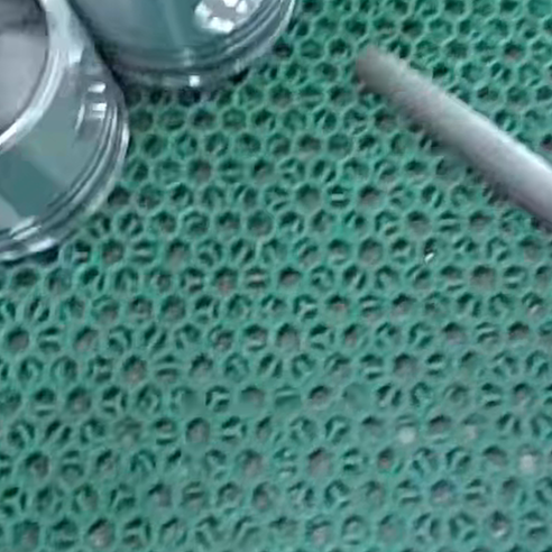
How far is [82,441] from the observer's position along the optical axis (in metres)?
0.313

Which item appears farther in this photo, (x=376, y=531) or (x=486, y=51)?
(x=486, y=51)

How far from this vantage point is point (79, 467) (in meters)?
0.311

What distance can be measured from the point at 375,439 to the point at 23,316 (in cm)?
13.2

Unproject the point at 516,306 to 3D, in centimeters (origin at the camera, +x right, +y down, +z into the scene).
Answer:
(8.8, 1.1, 30.8)

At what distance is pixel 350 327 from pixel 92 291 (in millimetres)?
94

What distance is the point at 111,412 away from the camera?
1.029ft

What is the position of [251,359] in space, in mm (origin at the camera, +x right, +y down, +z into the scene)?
(-8, 28, 313)

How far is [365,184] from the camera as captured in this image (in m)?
0.321

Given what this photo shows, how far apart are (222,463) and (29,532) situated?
0.212ft

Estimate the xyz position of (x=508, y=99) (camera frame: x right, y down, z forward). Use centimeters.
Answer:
(9.2, -7.0, 32.5)

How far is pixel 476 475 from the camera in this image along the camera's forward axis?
298 millimetres

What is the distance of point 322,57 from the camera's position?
335 millimetres

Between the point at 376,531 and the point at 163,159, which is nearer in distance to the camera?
the point at 376,531

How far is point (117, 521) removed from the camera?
12.05 inches

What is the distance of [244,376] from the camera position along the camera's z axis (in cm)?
31.2

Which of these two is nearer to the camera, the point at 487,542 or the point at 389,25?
the point at 487,542

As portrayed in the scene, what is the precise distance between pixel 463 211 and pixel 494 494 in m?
0.099

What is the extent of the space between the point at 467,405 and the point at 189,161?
0.137 metres

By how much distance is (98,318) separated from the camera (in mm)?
321

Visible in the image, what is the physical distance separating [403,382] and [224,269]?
0.250ft
